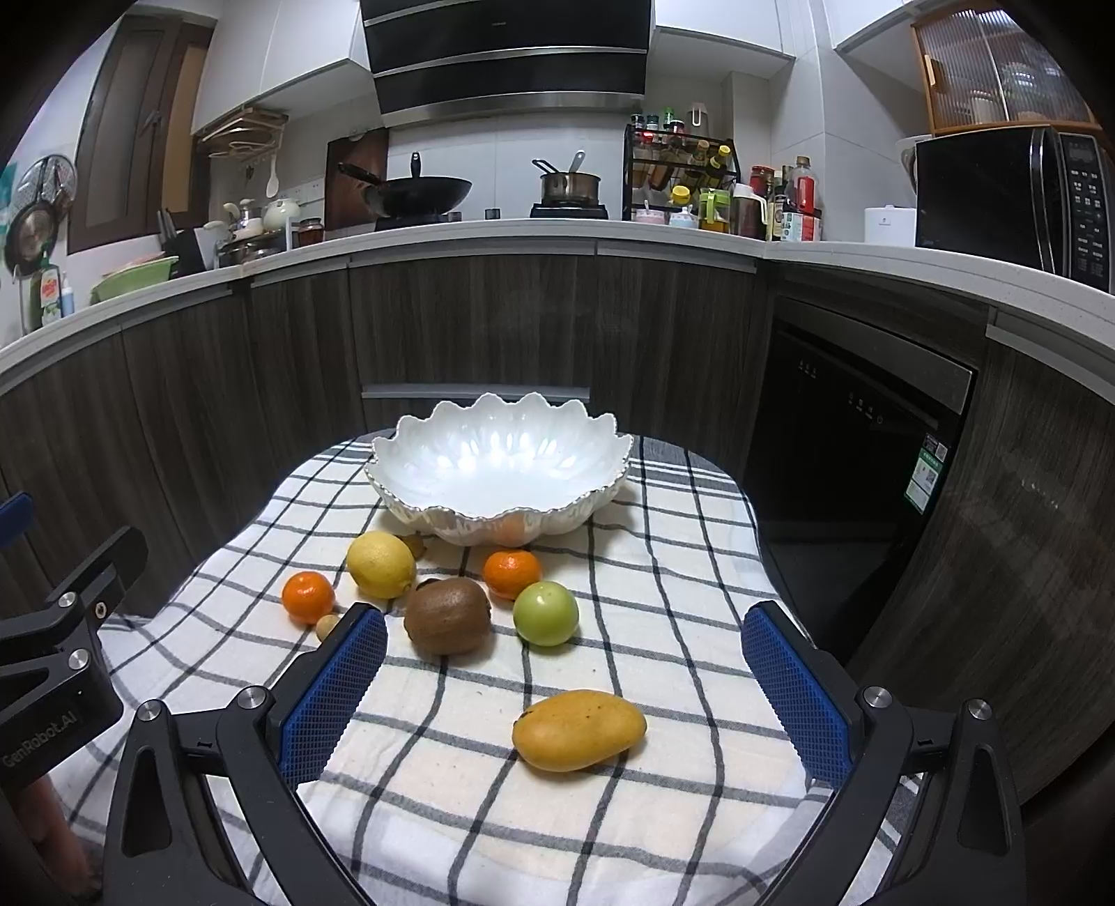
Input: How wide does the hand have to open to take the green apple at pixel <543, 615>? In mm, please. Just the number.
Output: 46
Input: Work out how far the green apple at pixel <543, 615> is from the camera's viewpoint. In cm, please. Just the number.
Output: 28.6
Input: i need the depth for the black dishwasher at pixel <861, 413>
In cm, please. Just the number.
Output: 50.6
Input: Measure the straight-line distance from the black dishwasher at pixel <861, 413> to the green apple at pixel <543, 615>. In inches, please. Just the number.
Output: 20.9
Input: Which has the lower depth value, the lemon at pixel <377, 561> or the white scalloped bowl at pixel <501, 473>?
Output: lemon
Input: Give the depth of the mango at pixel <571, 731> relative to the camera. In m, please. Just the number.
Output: 0.203
